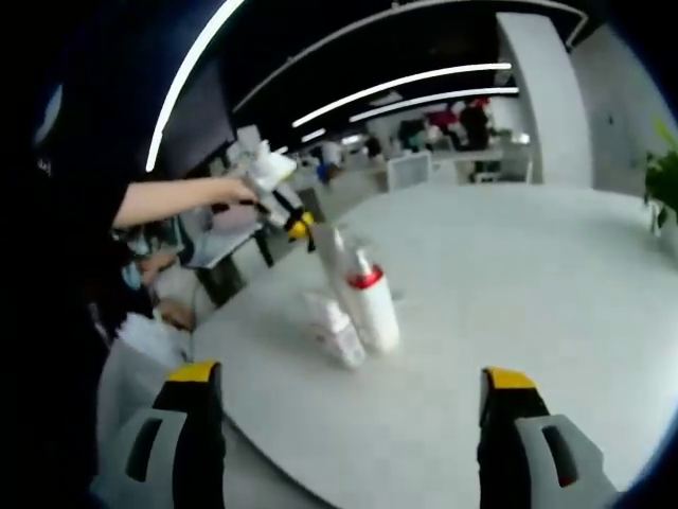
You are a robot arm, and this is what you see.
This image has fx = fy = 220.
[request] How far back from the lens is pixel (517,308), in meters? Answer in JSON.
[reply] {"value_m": 0.28}
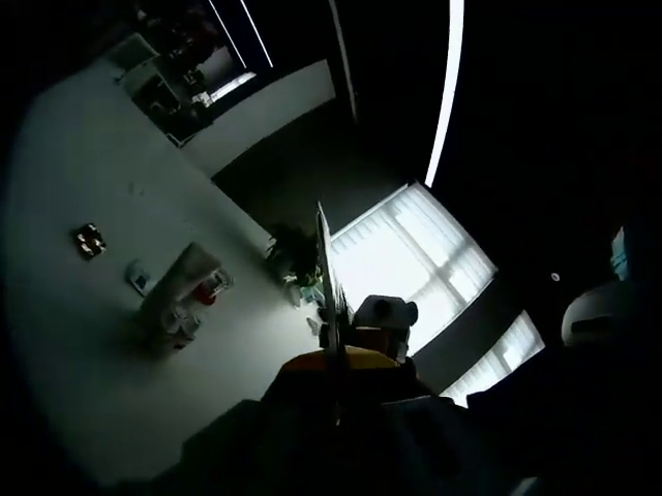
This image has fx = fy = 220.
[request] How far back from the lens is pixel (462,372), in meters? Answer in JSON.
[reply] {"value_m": 1.90}
